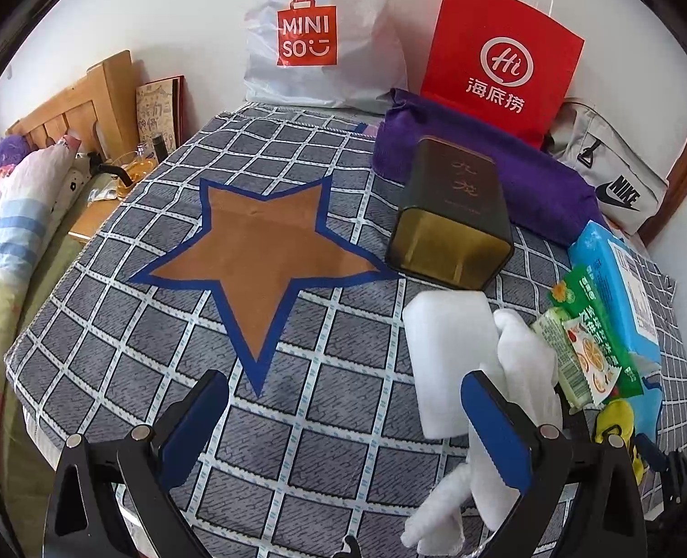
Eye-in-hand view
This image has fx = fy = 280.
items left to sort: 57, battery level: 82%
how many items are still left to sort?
57 items

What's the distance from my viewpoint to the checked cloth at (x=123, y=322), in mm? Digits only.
148

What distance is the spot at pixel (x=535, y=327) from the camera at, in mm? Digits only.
163

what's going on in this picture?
a robot gripper with blue pads reaches over a grey checked cloth that has a brown star with a blue border, a dark tin, white soft items, snack packets and some shopping bags on it.

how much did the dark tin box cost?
can't tell from a photo

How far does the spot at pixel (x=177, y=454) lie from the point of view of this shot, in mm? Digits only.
61

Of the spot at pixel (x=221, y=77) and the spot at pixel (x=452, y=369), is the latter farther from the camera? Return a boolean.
False

